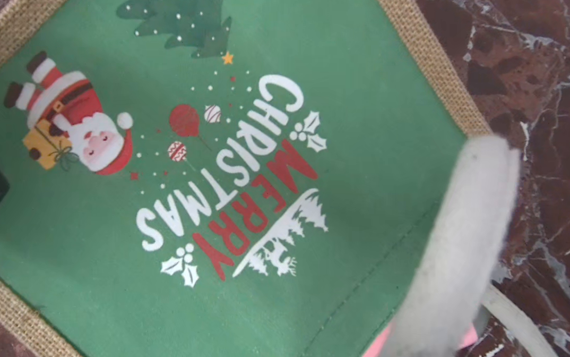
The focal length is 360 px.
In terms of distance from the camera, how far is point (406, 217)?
0.731 feet

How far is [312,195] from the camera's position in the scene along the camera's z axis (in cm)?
20.4

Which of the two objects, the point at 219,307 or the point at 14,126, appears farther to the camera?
the point at 219,307

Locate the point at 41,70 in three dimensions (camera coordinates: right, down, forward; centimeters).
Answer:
(-11.5, -4.7, 14.9)

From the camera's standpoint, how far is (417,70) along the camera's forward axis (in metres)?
0.212

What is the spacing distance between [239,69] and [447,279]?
0.417 feet

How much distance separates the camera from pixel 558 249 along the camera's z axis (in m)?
0.285

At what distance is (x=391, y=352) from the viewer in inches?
4.46

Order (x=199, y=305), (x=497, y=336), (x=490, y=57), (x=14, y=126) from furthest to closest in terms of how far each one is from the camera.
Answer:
(x=490, y=57), (x=497, y=336), (x=199, y=305), (x=14, y=126)

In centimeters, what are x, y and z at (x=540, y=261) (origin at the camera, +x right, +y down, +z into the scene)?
(16.7, 5.2, 28.4)

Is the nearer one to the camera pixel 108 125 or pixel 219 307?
pixel 108 125

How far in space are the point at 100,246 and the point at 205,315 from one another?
2.52 inches

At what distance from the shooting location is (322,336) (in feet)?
0.686

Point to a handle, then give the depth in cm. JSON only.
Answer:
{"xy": [450, 280], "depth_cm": 11.7}

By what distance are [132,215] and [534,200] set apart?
27.3 centimetres

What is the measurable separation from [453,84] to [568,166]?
135 mm

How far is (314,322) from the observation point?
8.17 inches

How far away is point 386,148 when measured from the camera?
0.215 meters
